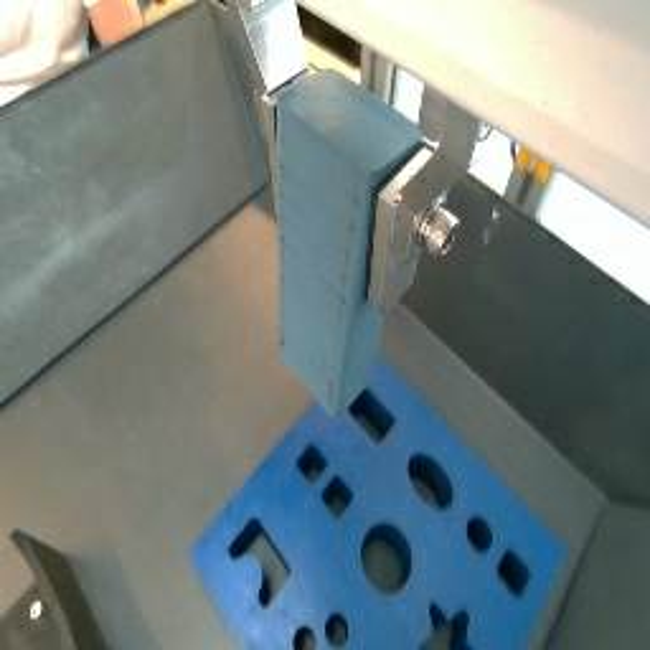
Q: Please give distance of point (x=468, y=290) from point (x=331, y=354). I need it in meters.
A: roughly 0.315 m
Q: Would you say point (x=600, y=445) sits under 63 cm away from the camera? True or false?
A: true
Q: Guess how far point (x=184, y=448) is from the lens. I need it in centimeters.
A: roughly 42.7 cm
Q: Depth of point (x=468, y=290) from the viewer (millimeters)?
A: roughly 428 mm
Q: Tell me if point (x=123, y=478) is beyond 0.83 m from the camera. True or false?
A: false
